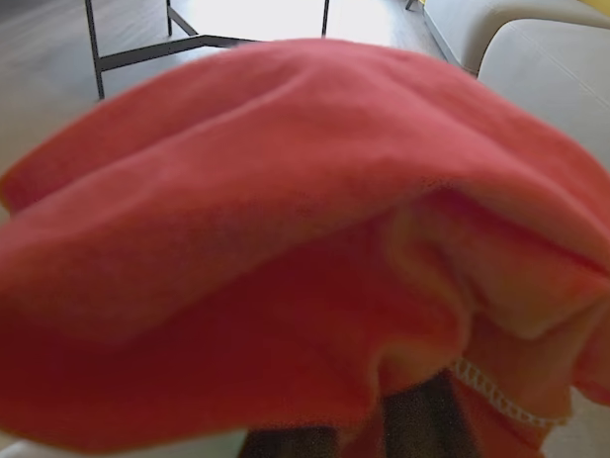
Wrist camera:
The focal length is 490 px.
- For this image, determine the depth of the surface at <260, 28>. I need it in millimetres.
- 2180 millimetres
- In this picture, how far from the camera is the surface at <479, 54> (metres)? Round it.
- 1.64 metres
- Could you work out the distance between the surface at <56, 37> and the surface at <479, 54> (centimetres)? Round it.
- 154 centimetres
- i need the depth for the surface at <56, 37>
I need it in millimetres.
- 1844 millimetres
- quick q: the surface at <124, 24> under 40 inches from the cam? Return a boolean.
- false
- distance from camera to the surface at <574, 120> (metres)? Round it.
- 0.93 metres
